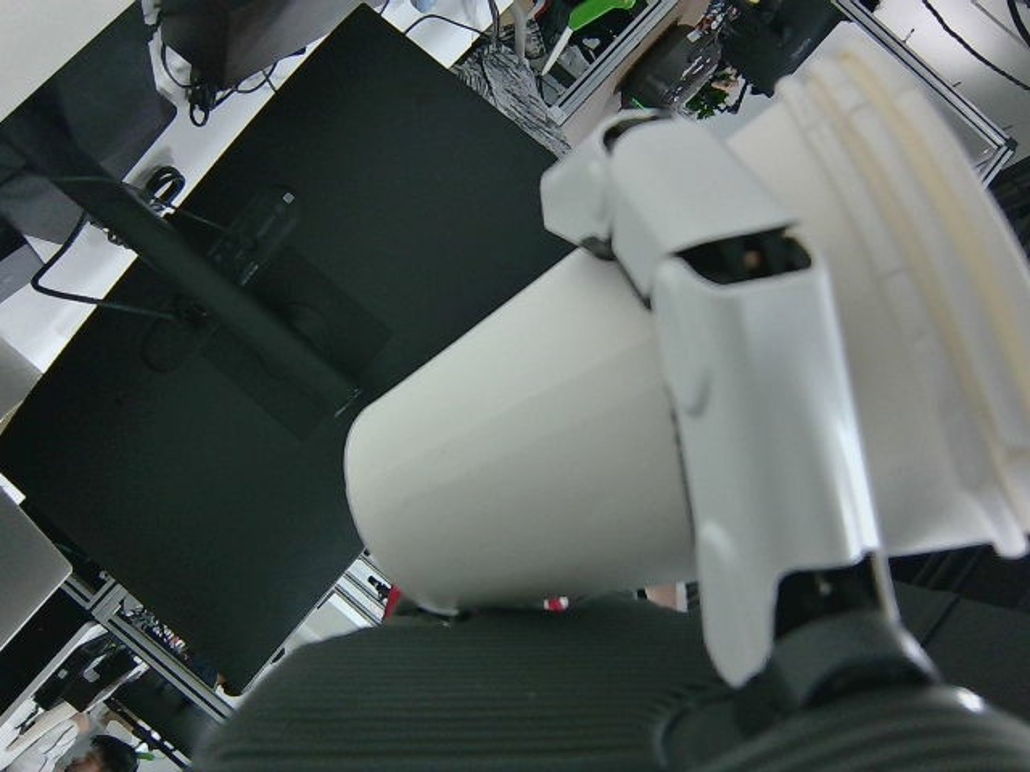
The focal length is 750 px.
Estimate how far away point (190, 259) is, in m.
0.546
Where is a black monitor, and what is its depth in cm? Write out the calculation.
Location: (163, 446)
Edge pixels: (113, 573), (490, 106)
Size in the image = √((490 − 113)² + (573 − 106)²) = 600 px
True size ≈ 51.1 cm
Depth = focal length × true size / size in the image = 750 × 51.1 / 600 = 63.9 cm
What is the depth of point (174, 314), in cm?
62.6
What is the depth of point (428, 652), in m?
0.105
